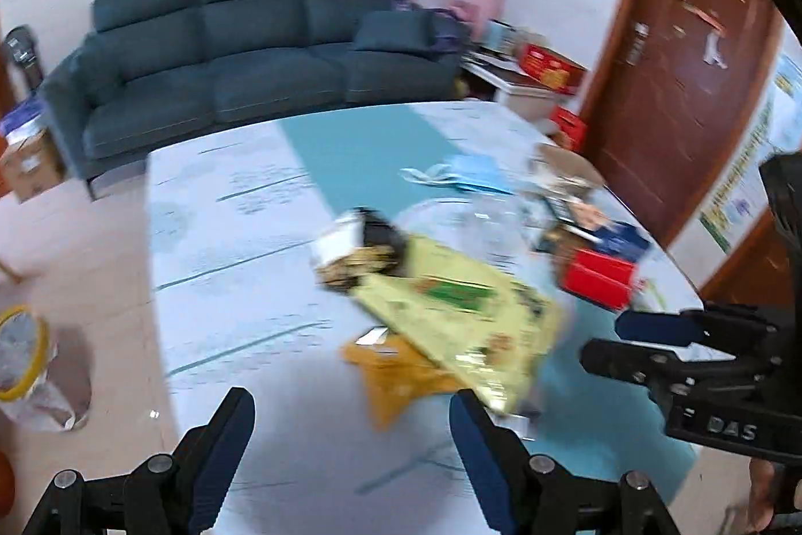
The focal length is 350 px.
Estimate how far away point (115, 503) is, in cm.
5.8
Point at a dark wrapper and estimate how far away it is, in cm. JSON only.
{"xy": [363, 247], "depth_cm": 28.9}
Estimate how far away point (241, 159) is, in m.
0.451
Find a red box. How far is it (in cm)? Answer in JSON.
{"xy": [598, 278], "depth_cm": 32.8}
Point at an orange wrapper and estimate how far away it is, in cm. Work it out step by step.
Position in the image: (396, 379)
Opposite edges: (374, 327), (414, 400)
Size in pixels = √((414 − 374)² + (400 − 327)²) = 83 px
True size ≈ 6.6 cm
Distance from the camera = focal length × true size / size in pixels = 350 × 6.6 / 83 = 27.8 cm
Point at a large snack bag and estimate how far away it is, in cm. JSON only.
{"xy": [455, 310], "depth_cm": 26.2}
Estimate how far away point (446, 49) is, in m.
1.773
